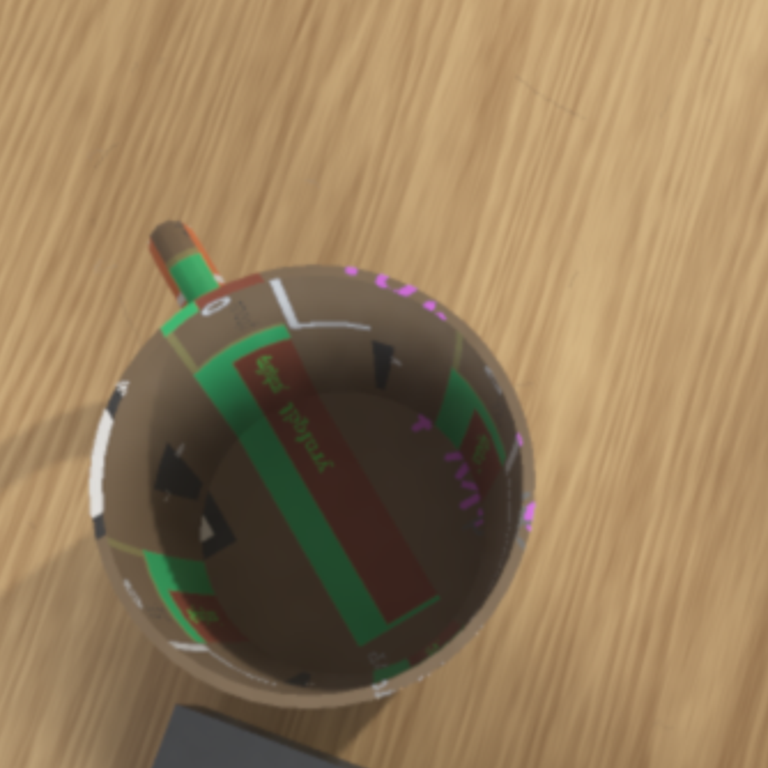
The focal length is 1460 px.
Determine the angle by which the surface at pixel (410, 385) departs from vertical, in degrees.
6

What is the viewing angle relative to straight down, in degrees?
13

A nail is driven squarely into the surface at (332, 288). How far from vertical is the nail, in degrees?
88

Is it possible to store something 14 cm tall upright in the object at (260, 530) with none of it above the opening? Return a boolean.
false

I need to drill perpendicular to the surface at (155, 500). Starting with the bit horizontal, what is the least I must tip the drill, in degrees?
5

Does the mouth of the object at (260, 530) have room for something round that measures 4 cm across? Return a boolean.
true

